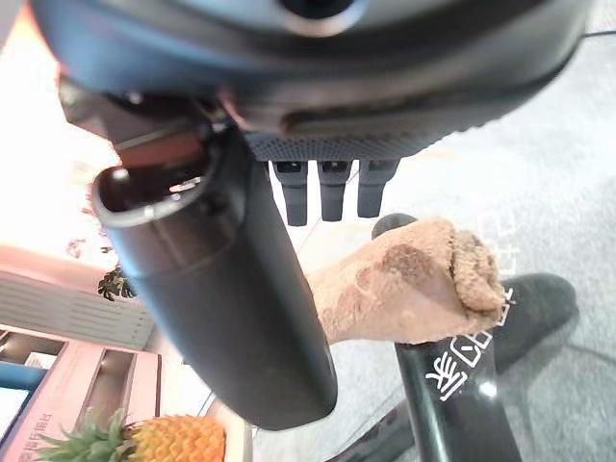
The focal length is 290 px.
In this image, the depth of the spot at pixel (112, 22) is roughly 39 mm.
In this image, the depth of the spot at pixel (572, 261) is roughly 442 mm.
In this image, the depth of the spot at pixel (221, 145) is roughly 57 mm.
In this image, the depth of the spot at pixel (603, 235) is roughly 421 mm.
